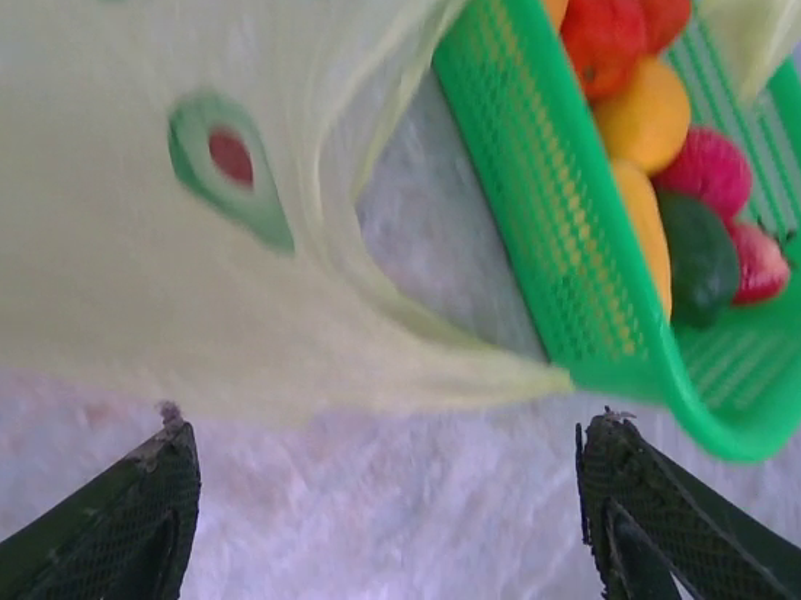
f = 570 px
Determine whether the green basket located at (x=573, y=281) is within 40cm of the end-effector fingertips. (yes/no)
yes
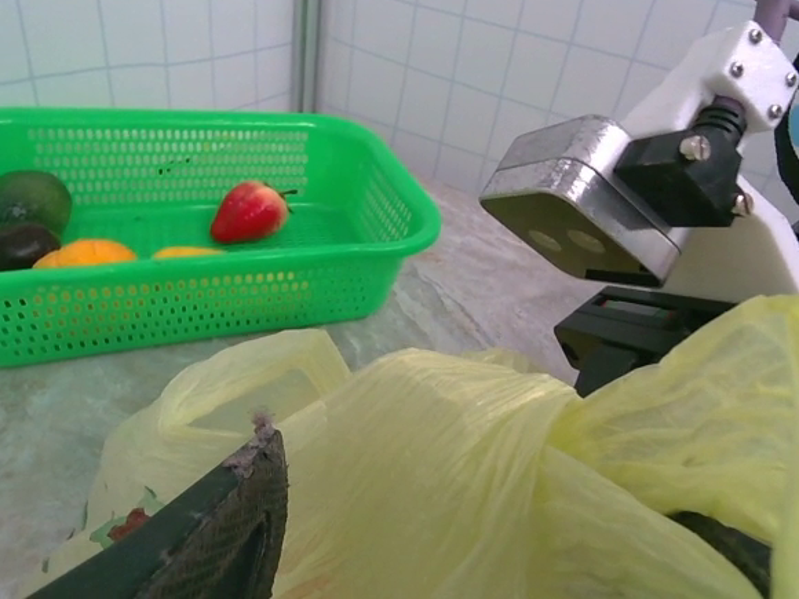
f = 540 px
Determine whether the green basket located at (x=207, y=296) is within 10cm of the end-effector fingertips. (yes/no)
no
